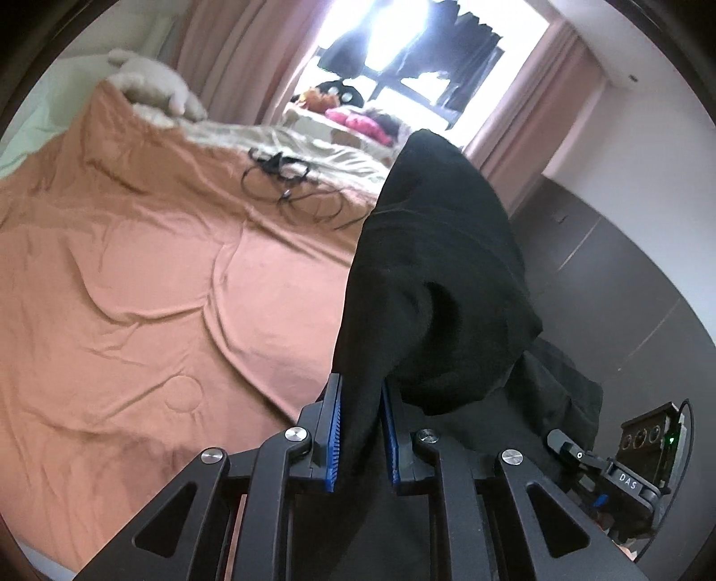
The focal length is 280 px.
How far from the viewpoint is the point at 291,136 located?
3.301 ft

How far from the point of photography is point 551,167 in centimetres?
144.8

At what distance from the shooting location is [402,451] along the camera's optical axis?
74mm

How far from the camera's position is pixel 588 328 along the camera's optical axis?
1.101 meters

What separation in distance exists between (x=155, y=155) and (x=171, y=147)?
5.2cm

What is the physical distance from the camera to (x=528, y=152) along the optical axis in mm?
1321

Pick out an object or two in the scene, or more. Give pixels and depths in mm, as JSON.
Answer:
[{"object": "rust-orange cover", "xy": [134, 286], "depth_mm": 324}, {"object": "large black garment", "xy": [439, 277], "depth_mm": 118}, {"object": "beige blanket", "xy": [286, 143], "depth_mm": 970}]

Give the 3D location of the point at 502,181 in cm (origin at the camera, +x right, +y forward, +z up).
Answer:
(90.8, 146.4, 83.7)

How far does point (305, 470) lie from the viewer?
6.7 centimetres

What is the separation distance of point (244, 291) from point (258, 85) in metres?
1.273

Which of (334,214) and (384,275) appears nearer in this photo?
(384,275)

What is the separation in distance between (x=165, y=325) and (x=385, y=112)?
1709 mm

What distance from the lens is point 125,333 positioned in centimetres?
27.2

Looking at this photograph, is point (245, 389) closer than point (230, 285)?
Yes

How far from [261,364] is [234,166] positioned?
60.4 cm

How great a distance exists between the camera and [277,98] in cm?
104.7

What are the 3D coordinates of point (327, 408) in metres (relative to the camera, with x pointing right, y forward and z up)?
(-0.012, 0.094, -0.034)
